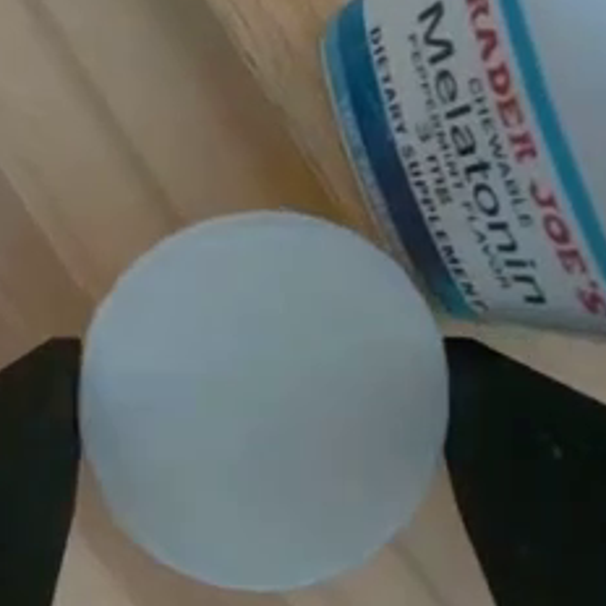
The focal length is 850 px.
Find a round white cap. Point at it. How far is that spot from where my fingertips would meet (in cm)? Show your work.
Where the fingertips would meet: pixel (273, 369), depth ~ 10.9 cm
Round white cap: pixel (267, 395), depth ~ 9.9 cm
Forward = object depth - fingertip depth = 9.9 - 10.9 = -1.0 cm
Right of the fingertips ~ -0.2 cm
Down from the fingertips ~ 0.2 cm
Total distance = sqrt(forward**2 + right**2 + down**2) = sqrt((-1.0)**2 + (-0.2)**2 + 0.2**2) = 1.0 cm
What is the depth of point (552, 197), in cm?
7.2
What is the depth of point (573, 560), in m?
0.076
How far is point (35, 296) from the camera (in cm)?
16.0
